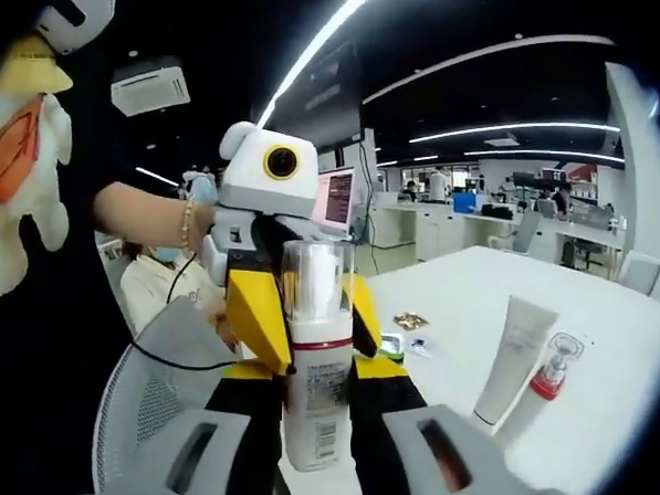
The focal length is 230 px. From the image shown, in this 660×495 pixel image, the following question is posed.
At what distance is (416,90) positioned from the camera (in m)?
2.967

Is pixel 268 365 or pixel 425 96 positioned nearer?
pixel 268 365

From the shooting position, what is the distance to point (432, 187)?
14.860 feet

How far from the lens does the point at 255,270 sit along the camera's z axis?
10.7cm

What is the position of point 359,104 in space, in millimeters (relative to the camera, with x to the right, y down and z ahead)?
(86, -393, 552)

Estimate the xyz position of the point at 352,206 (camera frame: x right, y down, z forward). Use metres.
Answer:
(0.077, -0.144, 0.804)

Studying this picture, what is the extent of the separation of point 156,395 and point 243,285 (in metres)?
0.239

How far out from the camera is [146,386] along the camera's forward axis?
0.544 feet

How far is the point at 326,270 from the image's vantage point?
0.088m

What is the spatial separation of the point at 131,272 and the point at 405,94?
4.217m

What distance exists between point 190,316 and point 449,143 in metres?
6.485

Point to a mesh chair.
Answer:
(149, 375)

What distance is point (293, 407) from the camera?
0.082 metres

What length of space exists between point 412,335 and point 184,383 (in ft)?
1.391

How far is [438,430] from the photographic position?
0.046 meters

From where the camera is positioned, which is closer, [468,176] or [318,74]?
[318,74]

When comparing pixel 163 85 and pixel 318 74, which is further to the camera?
pixel 163 85

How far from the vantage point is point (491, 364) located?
0.995ft
